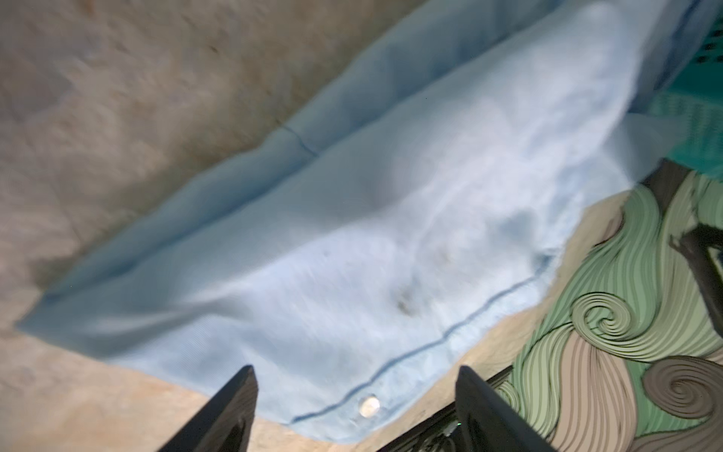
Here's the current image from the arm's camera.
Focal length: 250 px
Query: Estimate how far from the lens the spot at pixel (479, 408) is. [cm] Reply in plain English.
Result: Measured from the camera, the spot at pixel (479, 408) is 7.6 cm away.
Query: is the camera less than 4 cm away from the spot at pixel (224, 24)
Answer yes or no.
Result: no
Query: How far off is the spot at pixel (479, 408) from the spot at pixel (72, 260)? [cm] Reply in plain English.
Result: The 3D distance between the spot at pixel (72, 260) and the spot at pixel (479, 408) comes to 13.2 cm.
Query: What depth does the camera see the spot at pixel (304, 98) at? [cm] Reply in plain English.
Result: From the lens, the spot at pixel (304, 98) is about 9.3 cm away.
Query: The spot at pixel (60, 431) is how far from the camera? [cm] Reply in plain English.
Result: The distance from the camera to the spot at pixel (60, 431) is 9.9 cm.
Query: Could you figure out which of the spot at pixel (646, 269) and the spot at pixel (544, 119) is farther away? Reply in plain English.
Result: Comparing the spot at pixel (544, 119) and the spot at pixel (646, 269), the more distant object is the spot at pixel (646, 269).
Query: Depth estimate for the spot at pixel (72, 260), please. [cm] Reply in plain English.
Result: Along the camera's viewing axis, the spot at pixel (72, 260) is 7.8 cm out.
